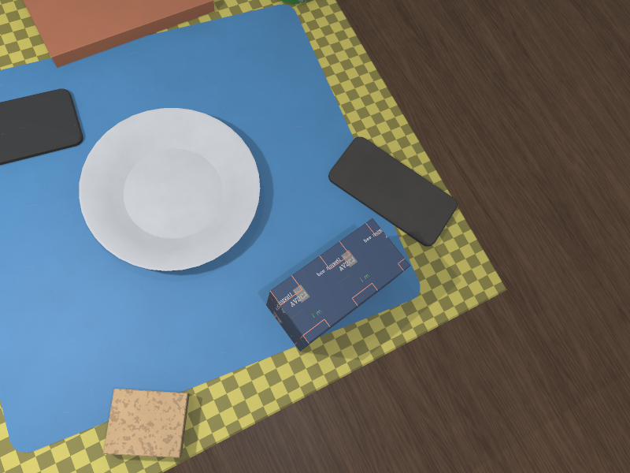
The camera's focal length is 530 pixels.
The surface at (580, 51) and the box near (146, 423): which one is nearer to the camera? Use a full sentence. Between the surface at (580, 51) and the box near (146, 423), the lens is nearest to the box near (146, 423).
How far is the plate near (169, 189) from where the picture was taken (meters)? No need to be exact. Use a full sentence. The plate near (169, 189) lies at roughly 0.59 meters from the camera.
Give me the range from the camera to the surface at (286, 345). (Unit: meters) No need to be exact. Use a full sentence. The distance between the lens and the surface at (286, 345) is 0.56 meters.
